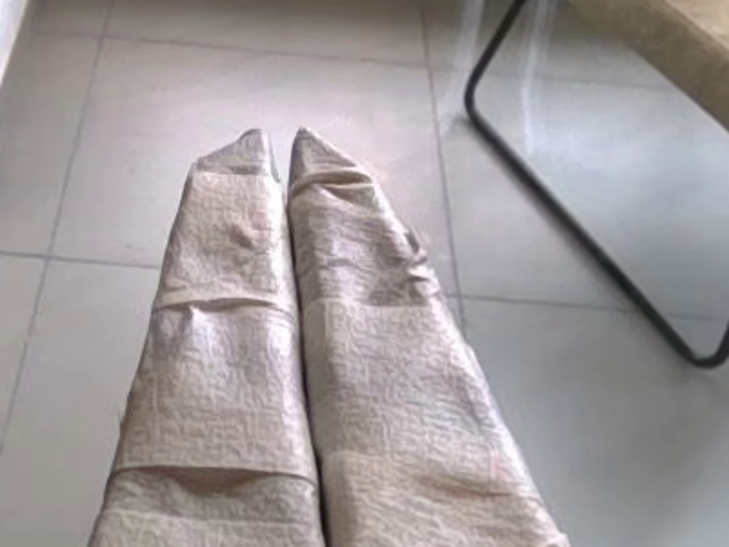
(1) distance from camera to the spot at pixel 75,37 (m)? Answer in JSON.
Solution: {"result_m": 2.03}
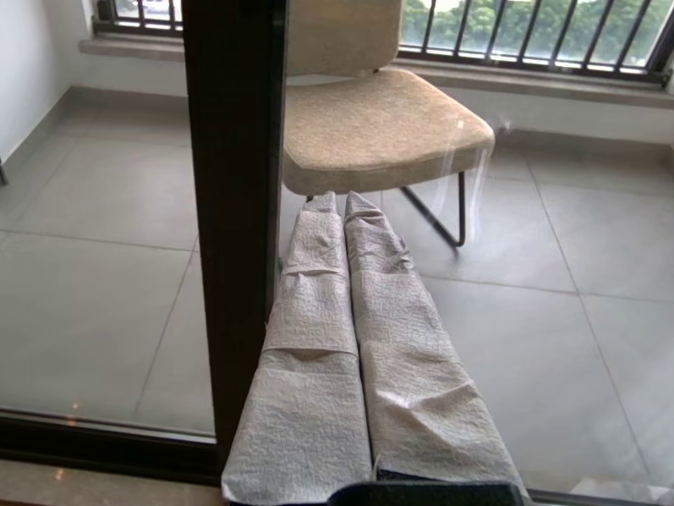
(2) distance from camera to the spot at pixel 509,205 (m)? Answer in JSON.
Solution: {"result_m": 1.98}
